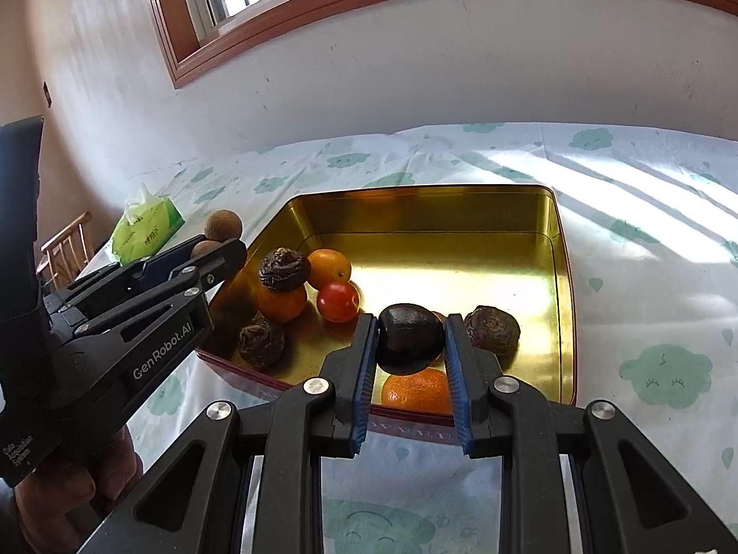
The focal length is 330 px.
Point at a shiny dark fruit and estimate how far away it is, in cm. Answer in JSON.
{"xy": [410, 343], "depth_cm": 11.1}
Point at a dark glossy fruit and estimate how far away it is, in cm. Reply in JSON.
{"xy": [284, 269], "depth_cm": 21.6}
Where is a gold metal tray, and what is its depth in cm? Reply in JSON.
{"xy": [448, 250], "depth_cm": 26.9}
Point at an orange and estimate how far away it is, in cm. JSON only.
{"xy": [425, 390], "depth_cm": 14.2}
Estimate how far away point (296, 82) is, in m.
0.621
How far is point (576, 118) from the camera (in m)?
0.501
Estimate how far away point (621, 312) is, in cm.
18.4
